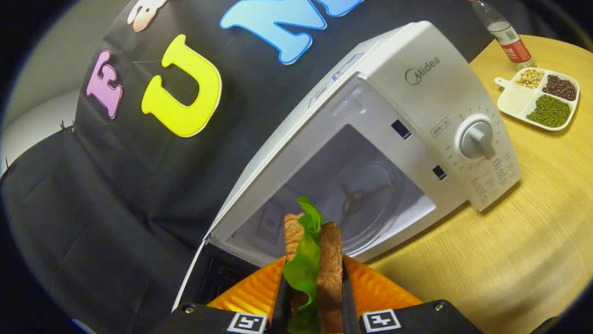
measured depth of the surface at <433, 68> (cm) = 11.8
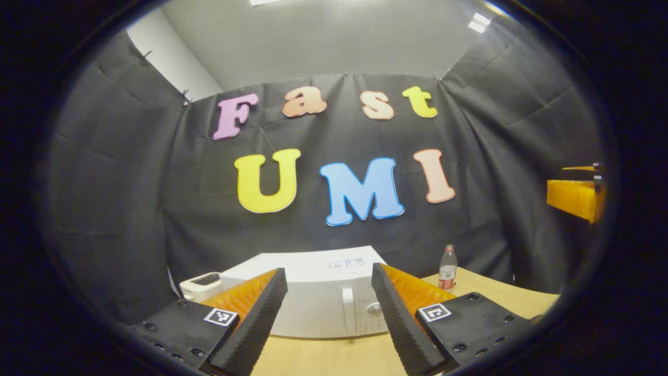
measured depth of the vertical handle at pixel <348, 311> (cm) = 35.2
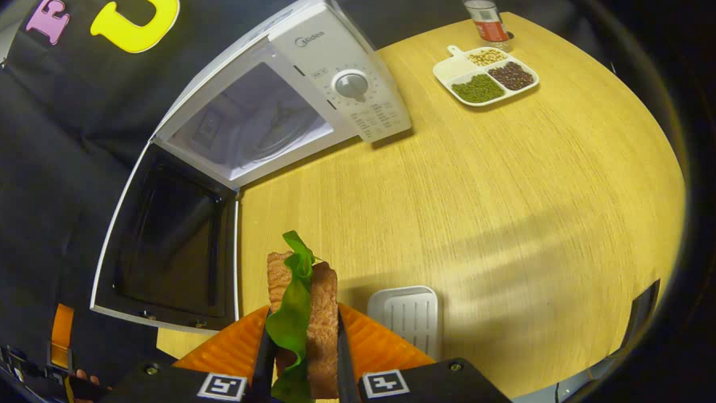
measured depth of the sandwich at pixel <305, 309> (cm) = 11.6
